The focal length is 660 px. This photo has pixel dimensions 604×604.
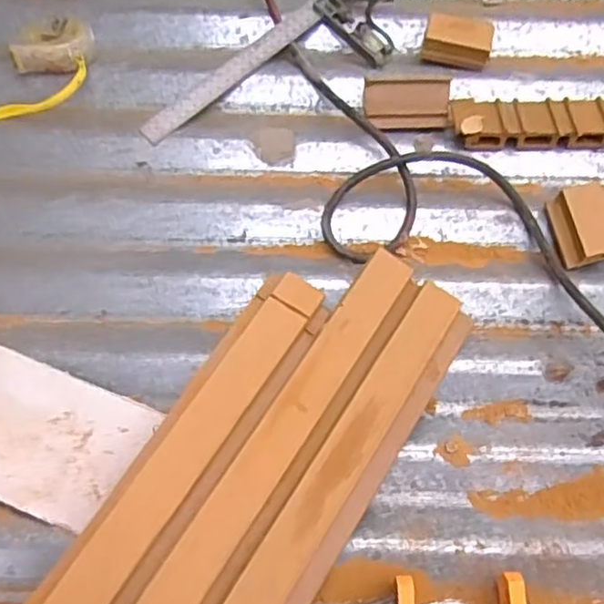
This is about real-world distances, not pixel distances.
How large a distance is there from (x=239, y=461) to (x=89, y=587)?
0.131m

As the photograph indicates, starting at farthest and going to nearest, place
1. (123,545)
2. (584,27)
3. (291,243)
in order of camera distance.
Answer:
(584,27)
(291,243)
(123,545)

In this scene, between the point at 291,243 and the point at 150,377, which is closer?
the point at 150,377

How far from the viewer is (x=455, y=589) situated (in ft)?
1.597

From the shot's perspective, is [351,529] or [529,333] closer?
[351,529]

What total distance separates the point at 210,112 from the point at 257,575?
452 mm

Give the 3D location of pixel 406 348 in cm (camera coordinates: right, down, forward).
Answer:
(8.6, 3.9, 53.3)

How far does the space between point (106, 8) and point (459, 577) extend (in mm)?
661

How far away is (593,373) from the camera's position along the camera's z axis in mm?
553

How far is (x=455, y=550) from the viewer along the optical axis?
1.603 ft

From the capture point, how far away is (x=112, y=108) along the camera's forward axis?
676 mm

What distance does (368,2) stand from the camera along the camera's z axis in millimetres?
717

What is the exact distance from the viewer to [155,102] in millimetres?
679

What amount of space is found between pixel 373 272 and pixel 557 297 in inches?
6.86

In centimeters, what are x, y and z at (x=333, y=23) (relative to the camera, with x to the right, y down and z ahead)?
(3.4, -28.4, 71.1)

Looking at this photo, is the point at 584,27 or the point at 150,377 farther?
the point at 584,27

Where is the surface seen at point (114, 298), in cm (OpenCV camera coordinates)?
(-16.7, -0.1, 59.4)

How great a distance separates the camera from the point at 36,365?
55.6 centimetres

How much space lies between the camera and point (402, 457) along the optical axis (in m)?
0.528

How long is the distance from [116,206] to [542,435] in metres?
0.429

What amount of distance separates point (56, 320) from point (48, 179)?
0.139 meters

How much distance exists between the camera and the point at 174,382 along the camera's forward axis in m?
0.563

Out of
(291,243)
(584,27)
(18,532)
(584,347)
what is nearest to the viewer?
(18,532)
